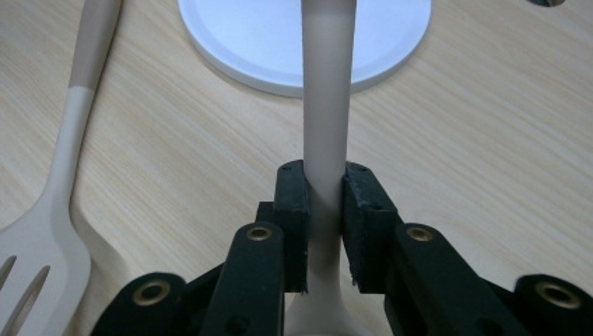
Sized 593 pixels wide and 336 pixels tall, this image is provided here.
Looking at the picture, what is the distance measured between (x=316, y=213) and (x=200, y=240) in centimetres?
12.1

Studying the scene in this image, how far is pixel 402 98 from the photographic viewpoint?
22.7cm

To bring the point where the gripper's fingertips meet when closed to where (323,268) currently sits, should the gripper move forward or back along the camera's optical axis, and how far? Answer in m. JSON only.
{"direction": "back", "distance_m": 0.017}

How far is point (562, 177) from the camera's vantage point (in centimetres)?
21.1

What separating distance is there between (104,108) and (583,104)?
36.0 centimetres

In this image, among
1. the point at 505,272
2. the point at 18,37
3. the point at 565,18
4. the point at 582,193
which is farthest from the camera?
the point at 565,18

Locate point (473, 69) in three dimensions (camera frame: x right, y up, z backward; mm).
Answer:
(142, 79, -242)

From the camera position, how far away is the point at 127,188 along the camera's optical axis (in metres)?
0.19

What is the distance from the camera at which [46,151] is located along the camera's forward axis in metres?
0.20

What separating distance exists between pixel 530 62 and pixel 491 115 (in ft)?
0.23

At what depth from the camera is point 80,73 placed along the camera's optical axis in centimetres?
20.8

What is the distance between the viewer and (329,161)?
7.7cm

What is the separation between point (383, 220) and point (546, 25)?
12.28 inches

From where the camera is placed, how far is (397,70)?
234 mm

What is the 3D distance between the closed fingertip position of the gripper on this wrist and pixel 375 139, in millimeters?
115

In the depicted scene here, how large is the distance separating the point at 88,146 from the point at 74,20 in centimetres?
11.7

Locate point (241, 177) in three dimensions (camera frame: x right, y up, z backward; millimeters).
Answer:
(-36, -6, -199)

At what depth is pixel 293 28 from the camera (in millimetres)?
235

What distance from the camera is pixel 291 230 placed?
0.07m

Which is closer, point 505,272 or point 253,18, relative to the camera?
point 505,272

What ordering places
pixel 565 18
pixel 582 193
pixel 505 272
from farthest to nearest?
1. pixel 565 18
2. pixel 582 193
3. pixel 505 272

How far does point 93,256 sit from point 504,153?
277 millimetres

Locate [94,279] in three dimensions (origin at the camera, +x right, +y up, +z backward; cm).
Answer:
(-11.5, -6.4, -17.3)

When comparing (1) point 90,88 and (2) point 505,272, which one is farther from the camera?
(1) point 90,88

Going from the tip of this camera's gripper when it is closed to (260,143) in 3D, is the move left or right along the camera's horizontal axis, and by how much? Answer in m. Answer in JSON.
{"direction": "left", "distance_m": 0.033}

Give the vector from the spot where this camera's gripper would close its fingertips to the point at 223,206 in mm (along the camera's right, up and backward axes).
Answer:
(-55, -18, -79)
